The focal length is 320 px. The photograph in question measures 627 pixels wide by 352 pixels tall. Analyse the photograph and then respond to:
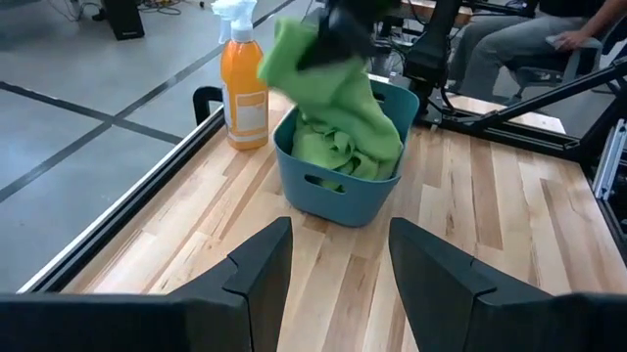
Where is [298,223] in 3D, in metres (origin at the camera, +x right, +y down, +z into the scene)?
(-0.027, 0.069, 0.491)

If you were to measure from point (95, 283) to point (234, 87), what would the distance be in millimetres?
337

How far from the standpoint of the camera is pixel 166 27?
126.63 inches

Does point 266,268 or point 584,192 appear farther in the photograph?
point 584,192

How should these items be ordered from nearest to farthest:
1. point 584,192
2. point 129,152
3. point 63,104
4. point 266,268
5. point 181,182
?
point 266,268, point 181,182, point 584,192, point 129,152, point 63,104

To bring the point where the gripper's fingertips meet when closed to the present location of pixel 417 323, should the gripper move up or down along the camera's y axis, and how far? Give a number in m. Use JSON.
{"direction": "down", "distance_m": 0.020}

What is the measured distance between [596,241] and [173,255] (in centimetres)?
66.3

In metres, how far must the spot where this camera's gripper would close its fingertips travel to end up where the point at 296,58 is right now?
0.32

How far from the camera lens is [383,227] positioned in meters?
0.50

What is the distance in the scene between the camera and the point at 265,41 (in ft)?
10.46

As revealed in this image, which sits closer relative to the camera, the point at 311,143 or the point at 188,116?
the point at 311,143

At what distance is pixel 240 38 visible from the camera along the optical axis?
0.48 metres

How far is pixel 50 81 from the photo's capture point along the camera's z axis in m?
2.31

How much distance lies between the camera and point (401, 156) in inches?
20.05

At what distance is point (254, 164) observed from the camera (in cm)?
57.8

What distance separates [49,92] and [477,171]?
2.77 m

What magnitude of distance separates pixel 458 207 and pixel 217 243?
1.320 feet

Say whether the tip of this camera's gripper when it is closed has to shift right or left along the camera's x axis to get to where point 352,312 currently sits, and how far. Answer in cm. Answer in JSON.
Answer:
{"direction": "right", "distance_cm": 3.6}

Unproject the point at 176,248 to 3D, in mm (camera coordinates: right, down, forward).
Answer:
(-193, 98, 440)

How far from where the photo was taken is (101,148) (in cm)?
185.1

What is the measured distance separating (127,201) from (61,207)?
4.636 ft

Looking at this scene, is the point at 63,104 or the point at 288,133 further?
the point at 63,104

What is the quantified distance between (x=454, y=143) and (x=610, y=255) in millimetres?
321

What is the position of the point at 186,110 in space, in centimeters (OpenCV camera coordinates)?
(-89.6, -47.2, 219.8)

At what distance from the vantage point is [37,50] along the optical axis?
8.635 ft

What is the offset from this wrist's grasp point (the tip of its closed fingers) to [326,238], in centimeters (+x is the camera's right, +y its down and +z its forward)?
(0.7, 7.0, 36.6)

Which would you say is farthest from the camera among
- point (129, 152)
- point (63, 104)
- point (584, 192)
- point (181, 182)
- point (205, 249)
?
point (63, 104)
